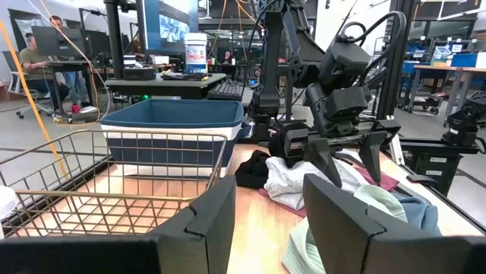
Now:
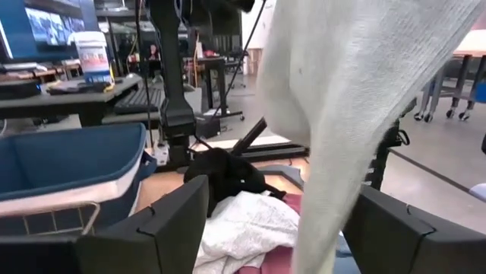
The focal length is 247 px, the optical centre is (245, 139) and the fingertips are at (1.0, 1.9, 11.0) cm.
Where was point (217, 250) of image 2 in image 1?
[297, 185]
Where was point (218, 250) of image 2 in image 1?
[298, 185]
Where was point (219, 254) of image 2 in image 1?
[298, 189]
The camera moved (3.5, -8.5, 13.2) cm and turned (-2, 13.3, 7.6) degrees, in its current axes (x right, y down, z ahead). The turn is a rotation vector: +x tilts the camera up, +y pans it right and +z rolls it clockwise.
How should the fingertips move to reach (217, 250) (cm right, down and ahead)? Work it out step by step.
Match in image 1: (297, 185)
Lens distortion: small
Without the rotation = (297, 185) rotated by (2, -13.3, -7.6) degrees = (244, 172)
Parallax in y = 172 - 250 = -78 px
Pixels from centre = 172 - 139 = 33 px
Depth = (focal length * move down - pixels from centre * move ahead) / parallax = (247 * (-8.5) - 33 * 13.2) / (-78) = (-2099.5 - 435.6) / (-78) = -2535.1 / (-78) = 32.5 cm
Right of the camera = (x - centre x) * depth / focal length = (217 - 245) * 32.5 / 247 = -3.7 cm
Down from the camera = (y - centre y) * depth / focal length = (250 - 139) * 32.5 / 247 = 14.6 cm
Offset = (right, down, depth) - fingertips = (-3.7, 14.6, 32.5) - (1.0, 1.9, 11.0) = (-4.7, 12.7, 21.5) cm
Between the fingers? no
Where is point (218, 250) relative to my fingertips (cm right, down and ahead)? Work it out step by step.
Match in image 1: (298, 185)
Lens distortion: small
Without the rotation = (298, 185) rotated by (2, -13.3, -7.6) degrees = (245, 172)
Parallax in y = 172 - 250 = -78 px
Pixels from centre = 172 - 139 = 33 px
Depth = (focal length * move down - pixels from centre * move ahead) / parallax = (247 * (-8.5) - 33 * 13.2) / (-78) = (-2099.5 - 435.6) / (-78) = -2535.1 / (-78) = 32.5 cm
Right of the camera = (x - centre x) * depth / focal length = (218 - 245) * 32.5 / 247 = -3.6 cm
Down from the camera = (y - centre y) * depth / focal length = (250 - 139) * 32.5 / 247 = 14.6 cm
Offset = (right, down, depth) - fingertips = (-3.6, 14.6, 32.5) - (1.0, 1.9, 11.0) = (-4.6, 12.7, 21.5) cm
Between the fingers? no
